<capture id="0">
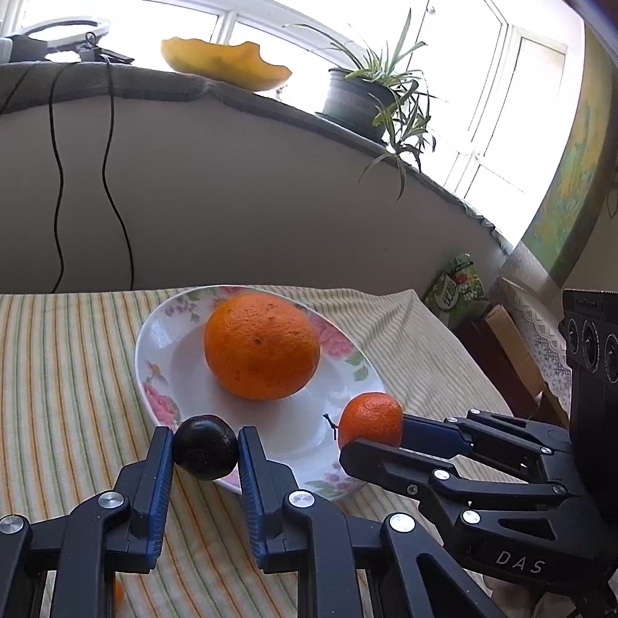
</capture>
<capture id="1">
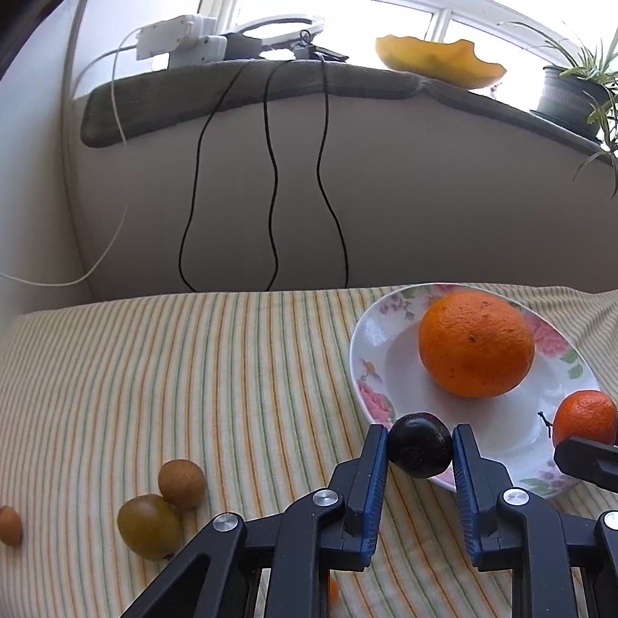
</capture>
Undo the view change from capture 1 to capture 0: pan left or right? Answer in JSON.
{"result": "left"}
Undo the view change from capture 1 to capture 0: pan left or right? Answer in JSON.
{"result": "left"}
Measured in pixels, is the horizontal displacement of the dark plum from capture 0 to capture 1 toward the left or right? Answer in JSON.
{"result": "right"}
